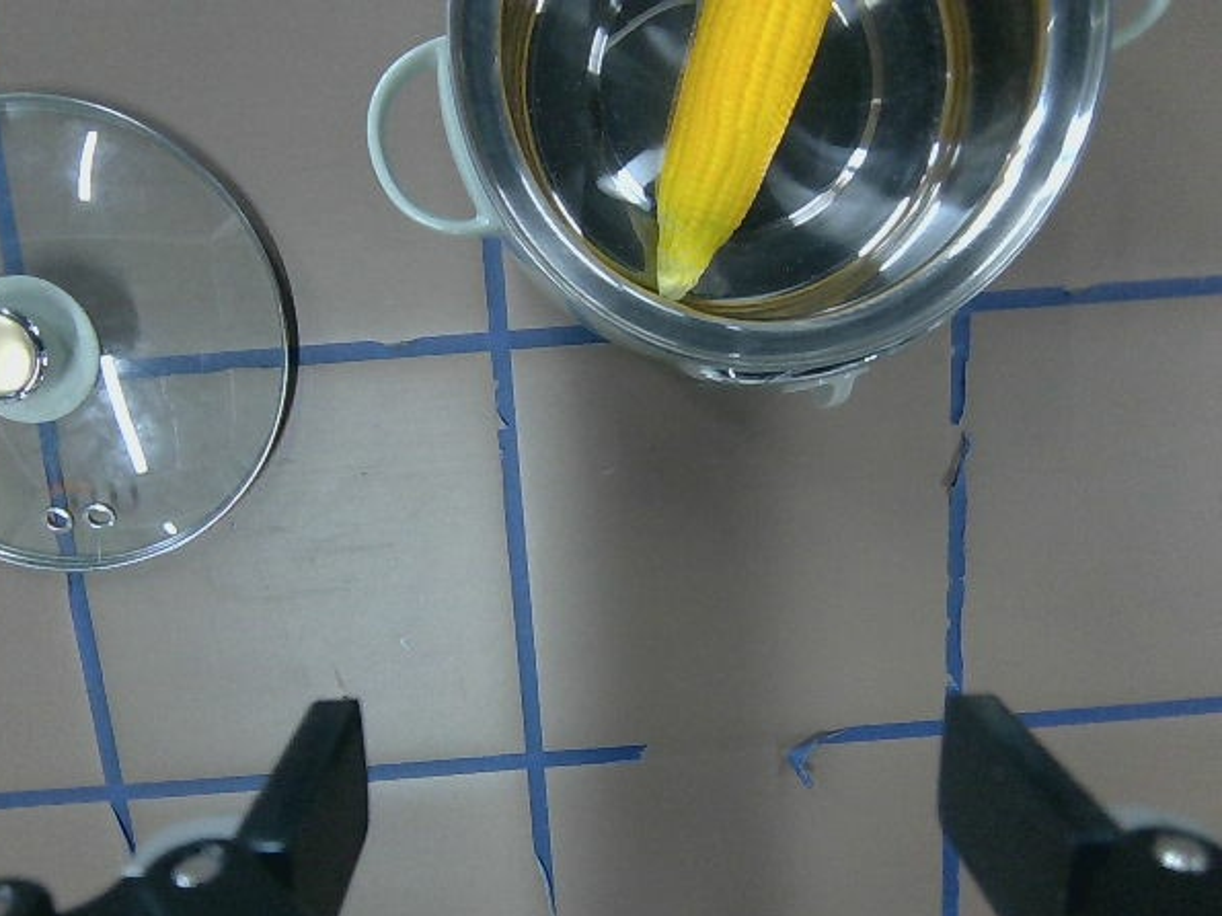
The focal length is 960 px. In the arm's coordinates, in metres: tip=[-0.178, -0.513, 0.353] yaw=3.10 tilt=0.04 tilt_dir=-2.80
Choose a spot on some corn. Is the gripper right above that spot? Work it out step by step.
Corn: pixel (730, 124)
Going straight down, the gripper lands at: (591, 438)
Error right in the picture ≈ 0.056 m
Error up in the picture ≈ 0.139 m
Picture right, in the arm's axes = (cos(yaw), sin(yaw)) = (cos(3.10), sin(3.10)) = (-0.999, 0.042)
Picture up, in the arm's axes = (-sin(yaw), cos(yaw)) = (-0.042, -0.999)
Move = error right × picture right + error up × picture up = 0.056 × (-0.999, 0.042) + 0.139 × (-0.042, -0.999) = (-0.062, -0.137) m
Target = tip + move = (-0.178, -0.513) + (-0.062, -0.137) = (-0.240, -0.650) m
Length of the move = √((-0.062)² + (-0.137)²) = 0.150 m
Lined up (within 0.02 m)? 0.150 ≥ 0.02, so no
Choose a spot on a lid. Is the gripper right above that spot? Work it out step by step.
Lid: pixel (83, 331)
Going straight down, the gripper lands at: (591, 438)
Error right in the picture ≈ -0.239 m
Error up in the picture ≈ 0.061 m
Picture right, in the arm's axes = (cos(yaw), sin(yaw)) = (cos(3.10), sin(3.10)) = (-0.999, 0.042)
Picture up, in the arm's axes = (-sin(yaw), cos(yaw)) = (-0.042, -0.999)
Move = error right × picture right + error up × picture up = -0.239 × (-0.999, 0.042) + 0.061 × (-0.042, -0.999) = (0.236, -0.071) m
Target = tip + move = (-0.178, -0.513) + (0.236, -0.071) = (0.058, -0.584) m
Length of the move = √(0.236² + (-0.071)²) = 0.246 m
Lined up (within 0.02 m)? 0.246 ≥ 0.02, so no
